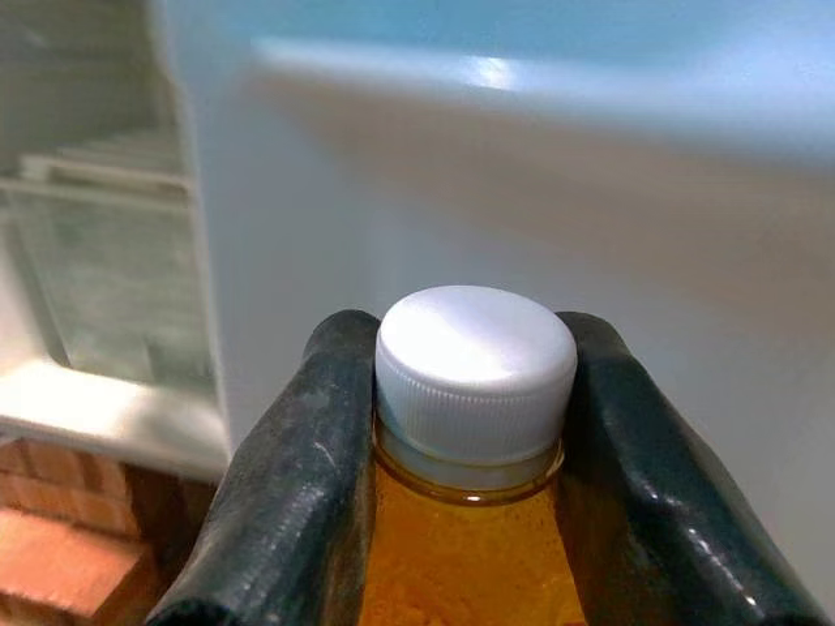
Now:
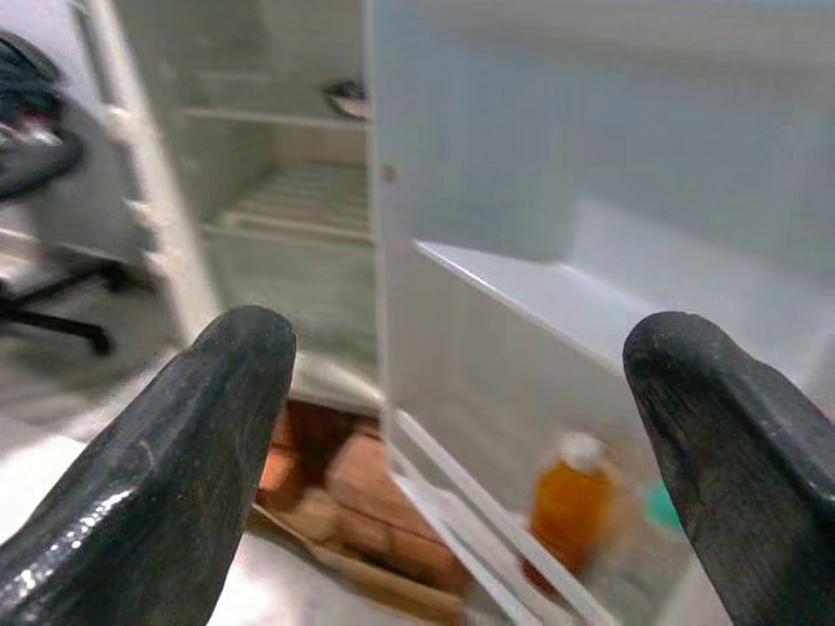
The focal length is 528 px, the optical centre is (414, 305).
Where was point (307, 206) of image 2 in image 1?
[170, 156]
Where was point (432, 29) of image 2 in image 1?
out of view
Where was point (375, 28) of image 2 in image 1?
out of view
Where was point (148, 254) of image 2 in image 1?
out of view
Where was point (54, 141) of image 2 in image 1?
out of view
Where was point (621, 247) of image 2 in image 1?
out of view
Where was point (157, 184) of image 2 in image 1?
out of view
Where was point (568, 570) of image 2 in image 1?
out of view
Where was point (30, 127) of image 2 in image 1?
out of view
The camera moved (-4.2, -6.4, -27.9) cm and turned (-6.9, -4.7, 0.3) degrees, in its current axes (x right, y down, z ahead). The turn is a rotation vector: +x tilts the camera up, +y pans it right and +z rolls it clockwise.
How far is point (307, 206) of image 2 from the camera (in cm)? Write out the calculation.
In image 1: (170, 156)
Lens distortion: small
Without the rotation = (170, 156) rotated by (6.9, 4.7, -0.3) degrees = (211, 92)
Disparity in y = 92 - 206 = -114 px
Pixels from centre = 92 - 305 = -213 px
Depth = (focal length × move down - pixels from centre × move ahead) / disparity = (528 × (-6.4) - (-213) × (-27.9)) / (-114) = (-3379.2 - 5942.7) / (-114) = -9321.9 / (-114) = 81.8 cm
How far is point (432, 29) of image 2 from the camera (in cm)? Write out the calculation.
In image 1: out of view, so can't triangulate
Depth by eye ≈ 35.4 cm
